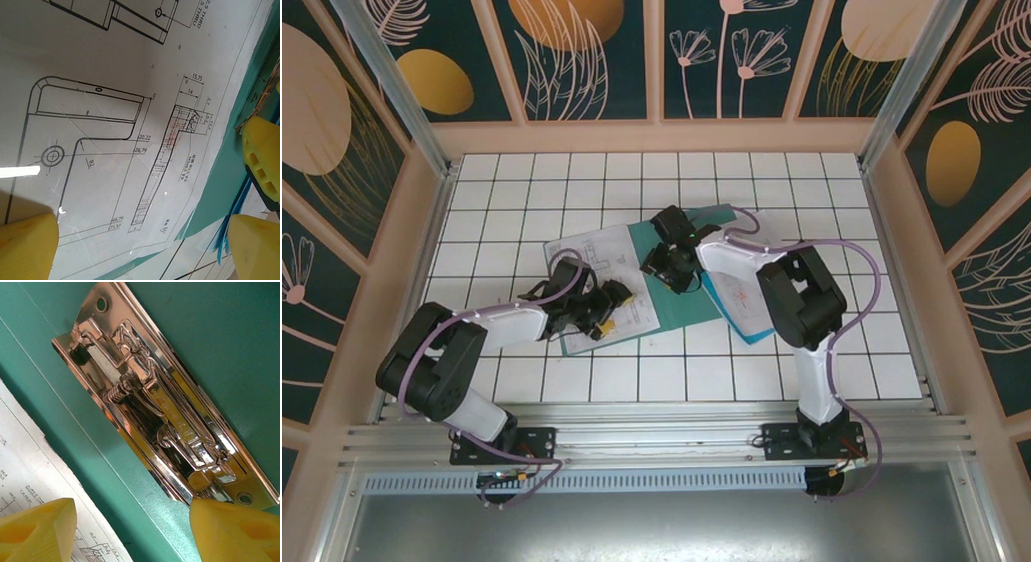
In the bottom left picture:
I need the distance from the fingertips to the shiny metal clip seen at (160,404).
4.3 centimeters away.

